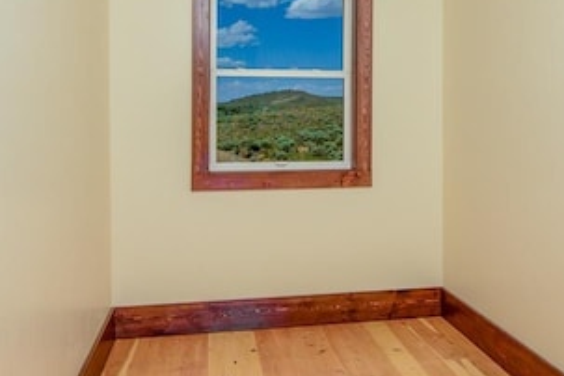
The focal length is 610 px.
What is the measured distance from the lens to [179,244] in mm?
3670

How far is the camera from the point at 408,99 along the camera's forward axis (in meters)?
3.75

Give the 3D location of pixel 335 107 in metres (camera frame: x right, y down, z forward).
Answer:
(0.35, -0.52, 3.84)

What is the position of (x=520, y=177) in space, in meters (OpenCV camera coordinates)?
(1.16, -0.05, 2.85)

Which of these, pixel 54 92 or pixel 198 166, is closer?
pixel 54 92

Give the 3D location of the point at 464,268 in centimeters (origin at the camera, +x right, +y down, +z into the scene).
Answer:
(108, 47, 354)

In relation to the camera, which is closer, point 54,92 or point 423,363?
point 54,92

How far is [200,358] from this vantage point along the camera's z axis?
3.35m

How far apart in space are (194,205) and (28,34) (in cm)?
188

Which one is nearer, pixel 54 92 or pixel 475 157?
pixel 54 92

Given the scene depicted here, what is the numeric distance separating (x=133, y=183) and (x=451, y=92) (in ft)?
6.45

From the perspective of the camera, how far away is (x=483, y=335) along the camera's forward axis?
3274mm

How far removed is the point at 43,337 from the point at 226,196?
1669 millimetres

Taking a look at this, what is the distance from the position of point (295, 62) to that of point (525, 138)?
1562mm

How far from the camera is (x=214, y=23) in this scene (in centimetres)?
366

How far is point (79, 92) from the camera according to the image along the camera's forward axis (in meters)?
2.69

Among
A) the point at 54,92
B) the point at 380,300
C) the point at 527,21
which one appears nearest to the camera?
the point at 54,92

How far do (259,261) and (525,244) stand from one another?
1.58 m

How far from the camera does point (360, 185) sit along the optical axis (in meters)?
3.75

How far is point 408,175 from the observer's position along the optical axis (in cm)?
380

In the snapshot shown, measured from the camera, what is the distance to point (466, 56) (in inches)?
133

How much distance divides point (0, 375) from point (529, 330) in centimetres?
220

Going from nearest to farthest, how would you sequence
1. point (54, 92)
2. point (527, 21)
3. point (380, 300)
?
point (54, 92) → point (527, 21) → point (380, 300)
